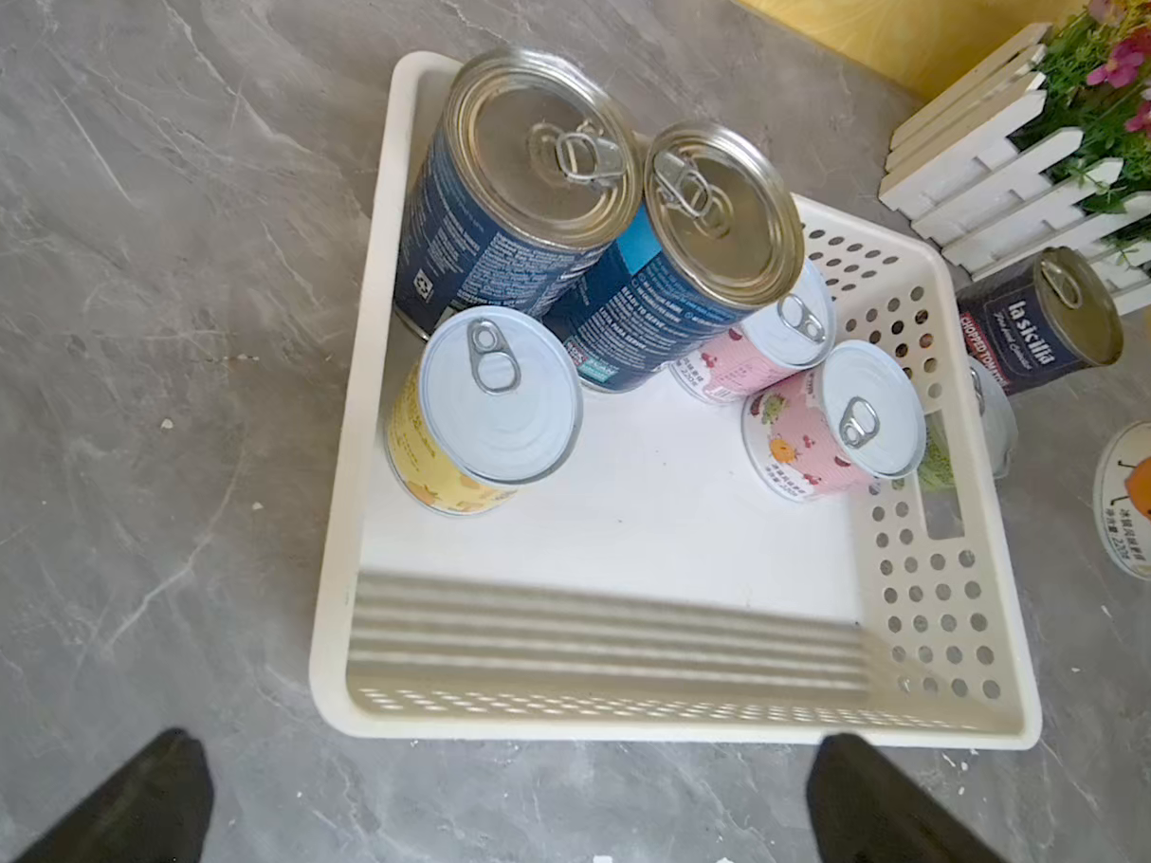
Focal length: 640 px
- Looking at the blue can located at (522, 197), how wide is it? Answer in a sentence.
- To grasp the blue can located at (522, 197), the gripper must open about 3.1in.
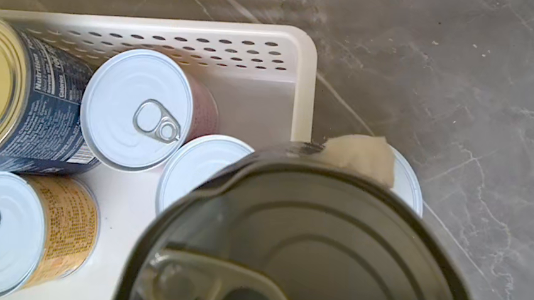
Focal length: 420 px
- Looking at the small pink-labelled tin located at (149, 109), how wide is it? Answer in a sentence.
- To grasp the small pink-labelled tin located at (149, 109), the gripper must open about 3.2in.
